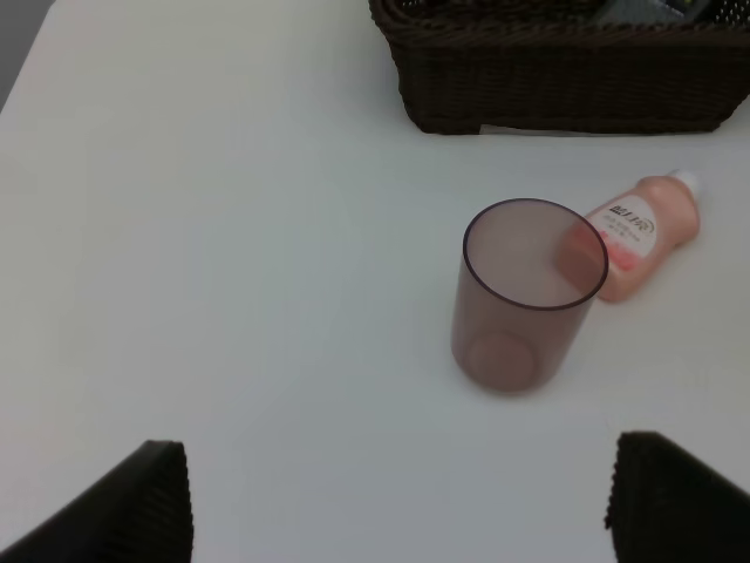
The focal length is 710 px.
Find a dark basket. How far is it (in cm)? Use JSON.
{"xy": [564, 69], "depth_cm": 46.9}
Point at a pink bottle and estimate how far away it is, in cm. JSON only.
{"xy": [640, 233], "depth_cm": 42.2}
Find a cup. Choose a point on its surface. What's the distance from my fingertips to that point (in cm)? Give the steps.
Where the fingertips would meet: pixel (401, 458), depth ≈ 12.4 cm
Cup: pixel (530, 293), depth ≈ 38.3 cm
Forward = object depth - fingertip depth = 38.3 - 12.4 = 25.9 cm
Right of the fingertips ≈ 7.7 cm
Down from the fingertips ≈ -2.6 cm
Distance = sqrt(forward^2 + right^2 + down^2) = sqrt(25.9^2 + 7.7^2 + (-2.6)^2) = 27.1 cm
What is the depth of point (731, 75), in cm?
47.2
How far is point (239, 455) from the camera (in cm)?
36.9
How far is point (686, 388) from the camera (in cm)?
39.7
